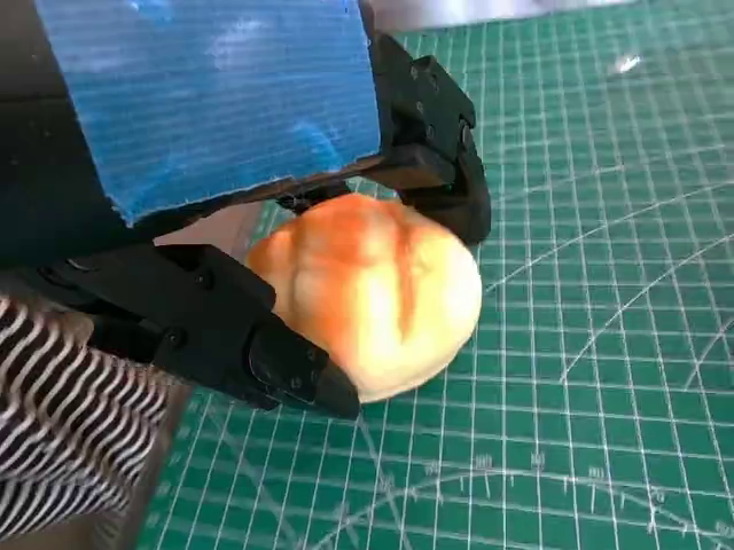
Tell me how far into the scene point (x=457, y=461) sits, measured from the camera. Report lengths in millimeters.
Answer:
139 millimeters
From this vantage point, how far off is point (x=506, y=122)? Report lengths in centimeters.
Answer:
22.5 centimeters
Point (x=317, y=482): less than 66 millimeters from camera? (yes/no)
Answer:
No
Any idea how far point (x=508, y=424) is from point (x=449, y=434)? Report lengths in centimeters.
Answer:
1.9 centimeters
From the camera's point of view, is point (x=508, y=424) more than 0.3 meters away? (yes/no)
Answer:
No
